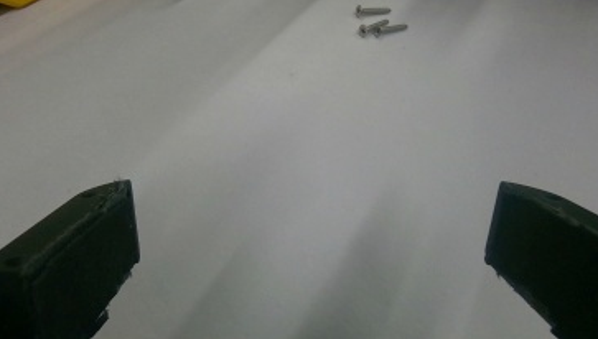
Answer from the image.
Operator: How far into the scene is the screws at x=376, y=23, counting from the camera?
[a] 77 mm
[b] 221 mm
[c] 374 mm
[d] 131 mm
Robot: [b]
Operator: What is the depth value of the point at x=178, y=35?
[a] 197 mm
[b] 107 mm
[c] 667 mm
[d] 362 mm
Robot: [a]
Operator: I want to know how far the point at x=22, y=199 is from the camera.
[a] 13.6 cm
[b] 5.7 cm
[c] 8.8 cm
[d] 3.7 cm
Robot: [a]
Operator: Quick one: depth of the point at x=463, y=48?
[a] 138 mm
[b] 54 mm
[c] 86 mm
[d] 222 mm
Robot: [d]
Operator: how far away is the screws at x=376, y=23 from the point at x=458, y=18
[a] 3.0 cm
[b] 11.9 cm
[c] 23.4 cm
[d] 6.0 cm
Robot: [d]
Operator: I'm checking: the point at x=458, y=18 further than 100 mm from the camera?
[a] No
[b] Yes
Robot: [b]
